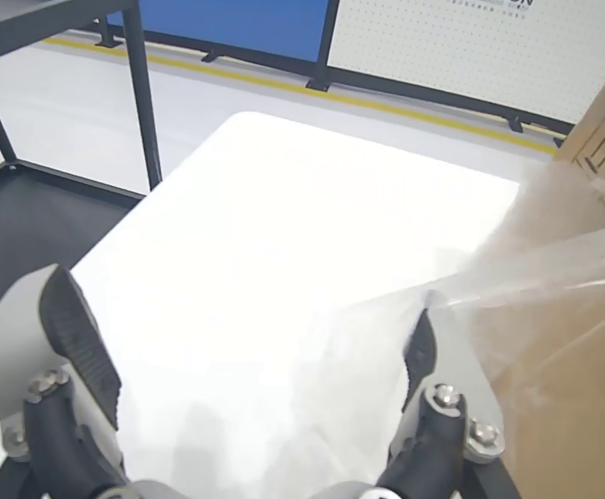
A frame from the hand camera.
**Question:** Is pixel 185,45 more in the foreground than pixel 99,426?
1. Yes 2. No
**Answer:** 2.

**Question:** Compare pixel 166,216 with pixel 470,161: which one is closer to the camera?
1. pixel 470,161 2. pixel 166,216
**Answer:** 2.

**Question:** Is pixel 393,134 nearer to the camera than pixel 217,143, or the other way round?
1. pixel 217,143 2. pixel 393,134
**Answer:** 1.

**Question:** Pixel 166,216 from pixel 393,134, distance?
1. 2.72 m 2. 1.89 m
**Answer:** 2.

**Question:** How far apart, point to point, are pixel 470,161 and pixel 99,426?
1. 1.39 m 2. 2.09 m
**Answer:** 2.

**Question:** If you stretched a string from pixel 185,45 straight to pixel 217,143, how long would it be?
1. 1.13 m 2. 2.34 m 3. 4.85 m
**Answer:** 2.

